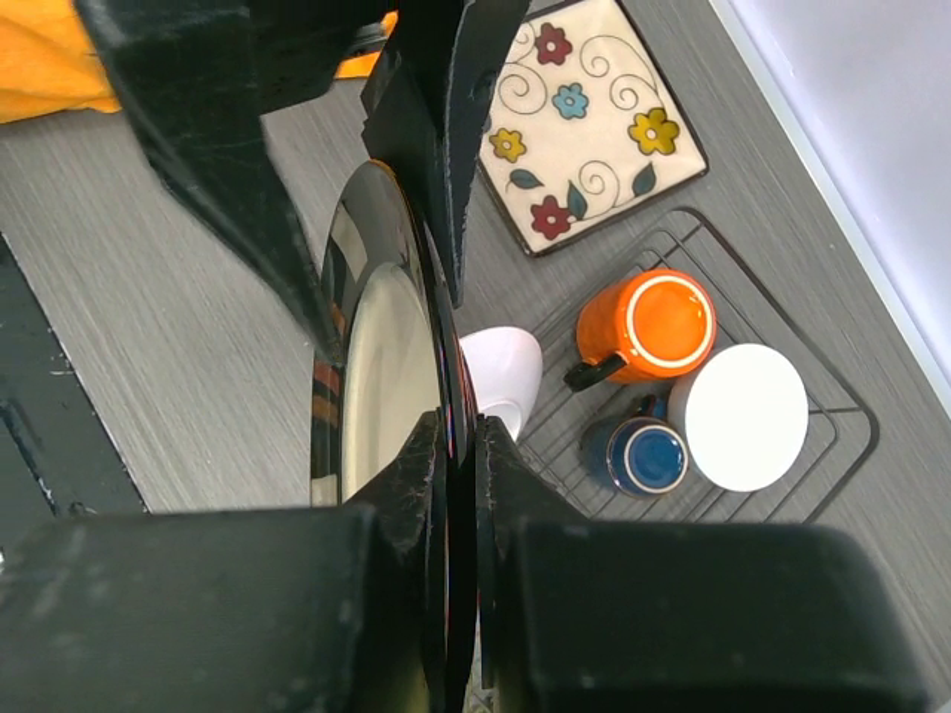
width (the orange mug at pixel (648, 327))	0.076 meters.
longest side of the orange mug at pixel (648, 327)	0.113 meters.
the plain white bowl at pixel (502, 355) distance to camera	0.376 meters.
